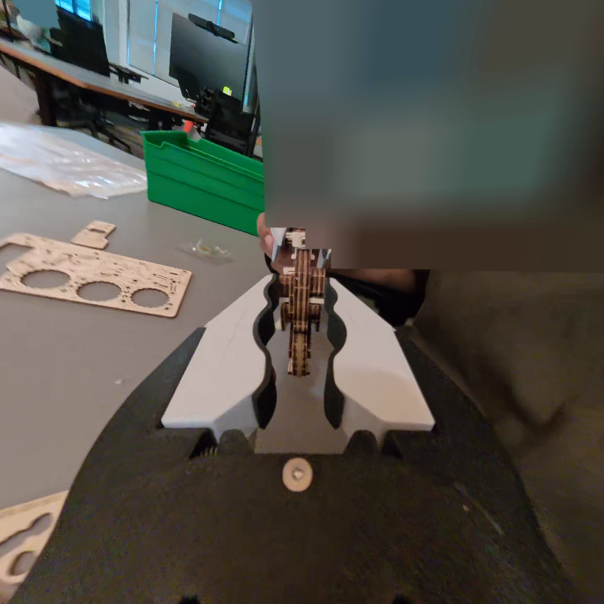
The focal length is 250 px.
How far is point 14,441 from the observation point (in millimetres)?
135

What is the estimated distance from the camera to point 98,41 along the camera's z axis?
8.627 feet

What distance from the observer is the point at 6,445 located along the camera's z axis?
132mm

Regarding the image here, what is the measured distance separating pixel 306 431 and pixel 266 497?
6.70 inches

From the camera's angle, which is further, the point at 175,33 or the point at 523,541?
the point at 175,33

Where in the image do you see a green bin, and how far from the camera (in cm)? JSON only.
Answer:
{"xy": [202, 176], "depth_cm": 42.2}

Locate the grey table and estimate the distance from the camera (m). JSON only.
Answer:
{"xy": [81, 359], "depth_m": 0.182}

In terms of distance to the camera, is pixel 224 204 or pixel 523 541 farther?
pixel 224 204

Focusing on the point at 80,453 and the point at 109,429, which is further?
the point at 80,453

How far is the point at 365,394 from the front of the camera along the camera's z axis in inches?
2.77

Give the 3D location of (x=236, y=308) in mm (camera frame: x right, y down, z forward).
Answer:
(-27, 3, 105)

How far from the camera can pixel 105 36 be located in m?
4.883

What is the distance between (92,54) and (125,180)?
11.974ft

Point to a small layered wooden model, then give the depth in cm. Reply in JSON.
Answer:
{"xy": [300, 304], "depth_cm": 14.3}

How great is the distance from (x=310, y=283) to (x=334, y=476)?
0.106 m

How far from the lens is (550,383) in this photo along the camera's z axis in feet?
0.501

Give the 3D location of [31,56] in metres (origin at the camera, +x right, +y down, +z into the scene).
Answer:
(-1.663, -1.514, 1.561)

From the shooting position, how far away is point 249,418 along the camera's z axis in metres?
0.069

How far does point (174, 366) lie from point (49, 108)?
270.2cm

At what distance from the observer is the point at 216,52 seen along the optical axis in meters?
4.658
